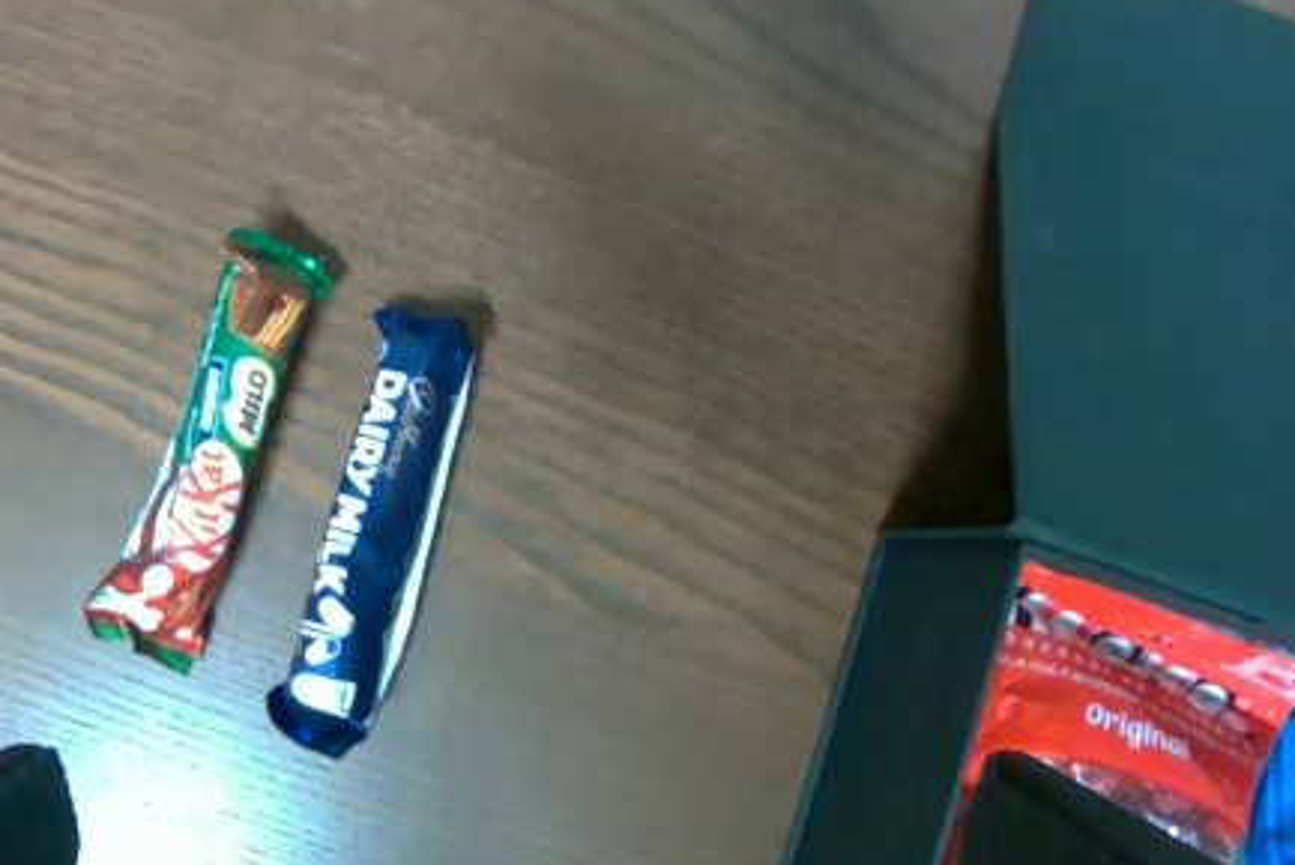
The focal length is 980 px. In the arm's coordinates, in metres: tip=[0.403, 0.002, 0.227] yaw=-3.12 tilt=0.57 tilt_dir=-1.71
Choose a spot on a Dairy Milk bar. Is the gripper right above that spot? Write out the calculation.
Dairy Milk bar: pixel (375, 564)
Where the gripper would land: (433, 625)
Error right in the picture ≈ -0.019 m
Error up in the picture ≈ 0.020 m
Picture right, in the arm's axes = (cos(yaw), sin(yaw)) = (cos(-3.12), sin(-3.12)) = (-1.000, -0.022)
Picture up, in the arm's axes = (-sin(yaw), cos(yaw)) = (0.022, -1.000)
Move = error right · picture right + error up · picture up = -0.019 · (-1.000, -0.022) + 0.020 · (0.022, -1.000) = (0.019, -0.020) m
Goal = tip + move = (0.403, 0.002) + (0.019, -0.020) = (0.422, -0.018) m
Length of the move = √(0.019² + (-0.020)²) = 0.028 m
Lined up (within 0.02 m)? 0.028 ≥ 0.02, so no
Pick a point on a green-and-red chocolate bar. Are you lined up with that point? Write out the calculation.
Green-and-red chocolate bar: pixel (219, 453)
Where the gripper would land: (433, 625)
Error right in the picture ≈ -0.068 m
Error up in the picture ≈ 0.054 m
Picture right, in the arm's axes = (cos(yaw), sin(yaw)) = (cos(-3.12), sin(-3.12)) = (-1.000, -0.022)
Picture up, in the arm's axes = (-sin(yaw), cos(yaw)) = (0.022, -1.000)
Move = error right · picture right + error up · picture up = -0.068 · (-1.000, -0.022) + 0.054 · (0.022, -1.000) = (0.069, -0.053) m
Goal = tip + move = (0.403, 0.002) + (0.069, -0.053) = (0.472, -0.051) m
Length of the move = √(0.069² + (-0.053)²) = 0.087 m
Lined up (within 0.02 m)? 0.087 ≥ 0.02, so no
